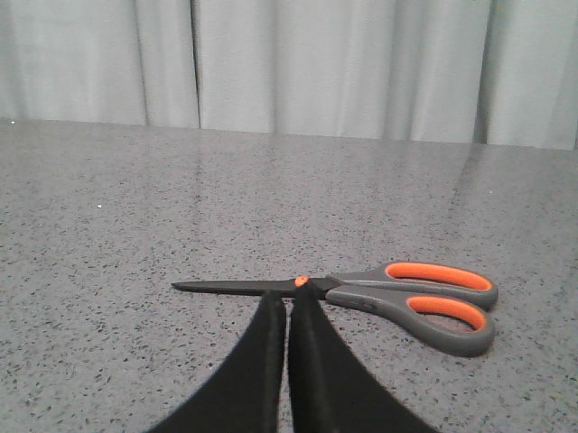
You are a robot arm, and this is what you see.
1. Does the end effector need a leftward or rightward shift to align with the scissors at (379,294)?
right
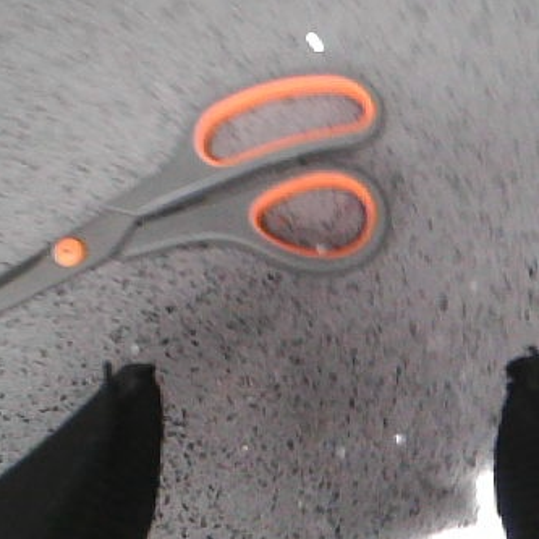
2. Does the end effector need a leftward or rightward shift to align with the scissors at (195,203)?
left
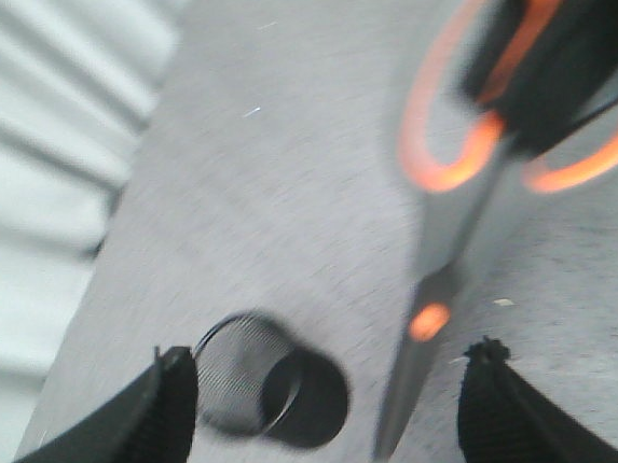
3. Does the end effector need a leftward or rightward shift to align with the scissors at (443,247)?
right
